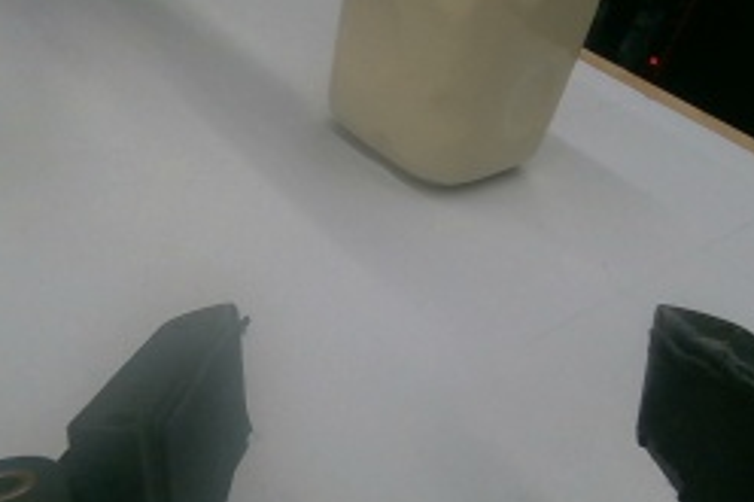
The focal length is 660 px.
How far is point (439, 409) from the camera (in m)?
0.183
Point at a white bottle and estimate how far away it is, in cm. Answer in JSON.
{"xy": [460, 34], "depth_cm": 22.8}
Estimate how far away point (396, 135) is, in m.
0.264
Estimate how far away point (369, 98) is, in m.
0.266
